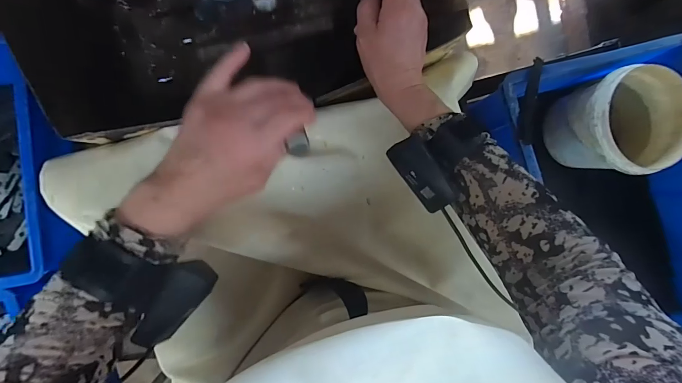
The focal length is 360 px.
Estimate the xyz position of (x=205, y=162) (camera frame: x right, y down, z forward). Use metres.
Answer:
(-0.100, -0.022, 0.275)

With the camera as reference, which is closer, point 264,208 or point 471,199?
point 471,199

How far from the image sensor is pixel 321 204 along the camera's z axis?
0.42m

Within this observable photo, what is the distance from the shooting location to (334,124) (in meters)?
0.42

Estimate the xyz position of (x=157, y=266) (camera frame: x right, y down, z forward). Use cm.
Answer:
(-13.9, 5.7, 28.5)

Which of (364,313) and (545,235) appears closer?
(545,235)

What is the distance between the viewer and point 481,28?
1.32 meters

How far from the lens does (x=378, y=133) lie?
0.42 m

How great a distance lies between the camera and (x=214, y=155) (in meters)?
0.27

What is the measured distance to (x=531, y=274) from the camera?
28.7 centimetres

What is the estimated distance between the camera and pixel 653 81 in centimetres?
52.5

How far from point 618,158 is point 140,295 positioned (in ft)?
2.00

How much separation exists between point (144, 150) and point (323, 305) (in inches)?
10.07

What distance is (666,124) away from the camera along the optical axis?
54.0 cm

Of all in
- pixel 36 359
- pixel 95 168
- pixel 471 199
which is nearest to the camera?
pixel 36 359

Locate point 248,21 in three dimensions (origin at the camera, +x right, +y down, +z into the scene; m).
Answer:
(-0.103, -0.192, 0.404)

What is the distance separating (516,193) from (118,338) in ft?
1.10

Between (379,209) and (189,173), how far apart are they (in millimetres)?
215

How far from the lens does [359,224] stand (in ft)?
1.37

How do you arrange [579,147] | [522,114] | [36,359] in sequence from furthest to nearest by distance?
[579,147] → [522,114] → [36,359]

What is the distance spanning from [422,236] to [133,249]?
0.28 metres

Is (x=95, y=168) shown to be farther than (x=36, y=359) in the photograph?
Yes

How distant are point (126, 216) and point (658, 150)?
2.461 ft
